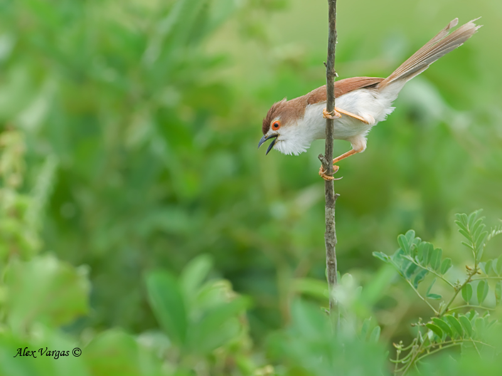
the small bird located at 352,103 depth estimate (centimetres):
55
the green leaf located at 45,292 z distance from camera (centimetres):
63
sensor-to-spot at pixel 226,311 distance (centimetres):
62
the spot at pixel 345,123 z-depth (centimetres):
54
